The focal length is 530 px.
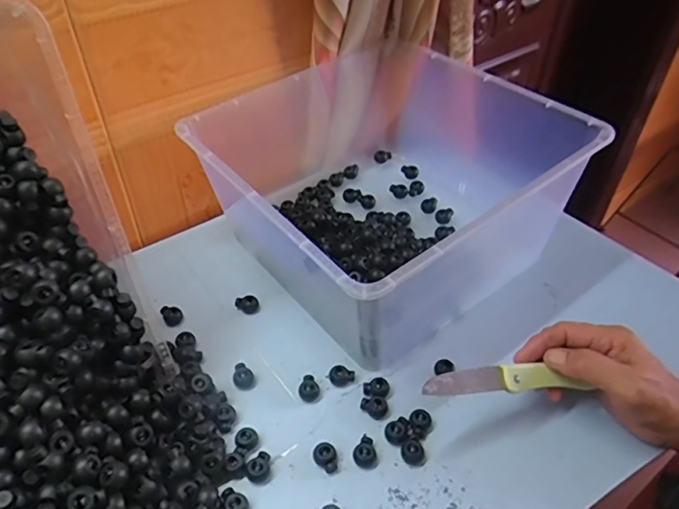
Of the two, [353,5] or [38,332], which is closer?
[38,332]

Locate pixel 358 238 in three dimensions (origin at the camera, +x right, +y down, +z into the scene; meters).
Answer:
(0.020, -0.017, 0.563)

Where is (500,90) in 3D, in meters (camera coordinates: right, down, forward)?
(0.168, -0.170, 0.555)

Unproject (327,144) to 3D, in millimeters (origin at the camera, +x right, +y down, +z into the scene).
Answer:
(-16, -143, 692)

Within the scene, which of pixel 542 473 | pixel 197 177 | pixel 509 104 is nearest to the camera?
pixel 542 473

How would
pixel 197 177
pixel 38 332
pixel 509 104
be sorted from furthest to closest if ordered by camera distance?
pixel 197 177 → pixel 509 104 → pixel 38 332

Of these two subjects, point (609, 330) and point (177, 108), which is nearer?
point (609, 330)

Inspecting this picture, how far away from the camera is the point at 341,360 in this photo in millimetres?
485

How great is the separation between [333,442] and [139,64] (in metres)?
0.385

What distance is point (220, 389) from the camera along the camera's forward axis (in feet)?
1.512

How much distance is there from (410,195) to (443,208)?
2.04 inches

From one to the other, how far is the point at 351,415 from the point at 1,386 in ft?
0.832

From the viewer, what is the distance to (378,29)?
2.067 ft

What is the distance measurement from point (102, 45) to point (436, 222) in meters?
0.379

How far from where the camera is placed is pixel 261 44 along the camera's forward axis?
57.8cm

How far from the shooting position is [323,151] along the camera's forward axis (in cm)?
69.7

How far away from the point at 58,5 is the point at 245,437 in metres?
0.380

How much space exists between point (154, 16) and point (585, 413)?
0.519m

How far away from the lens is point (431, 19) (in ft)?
2.005

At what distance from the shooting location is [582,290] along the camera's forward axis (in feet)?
2.034

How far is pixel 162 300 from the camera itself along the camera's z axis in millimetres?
539

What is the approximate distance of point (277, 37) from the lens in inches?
22.89

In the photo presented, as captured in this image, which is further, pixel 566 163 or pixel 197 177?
pixel 197 177
